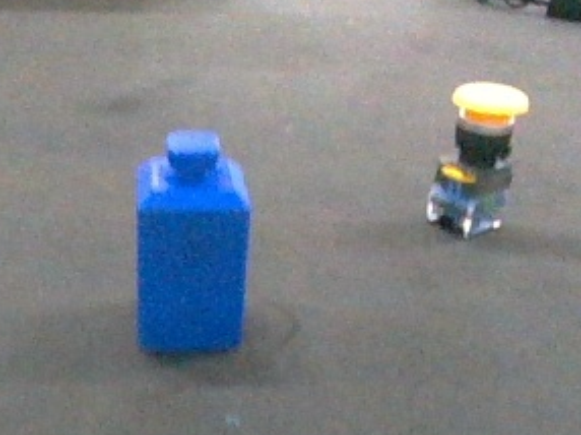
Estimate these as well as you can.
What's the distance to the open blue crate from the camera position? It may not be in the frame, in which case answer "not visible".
not visible
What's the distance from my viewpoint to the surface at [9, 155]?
~22.2 inches
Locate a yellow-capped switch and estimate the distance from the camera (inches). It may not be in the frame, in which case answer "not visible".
[480, 159], 18.9 inches
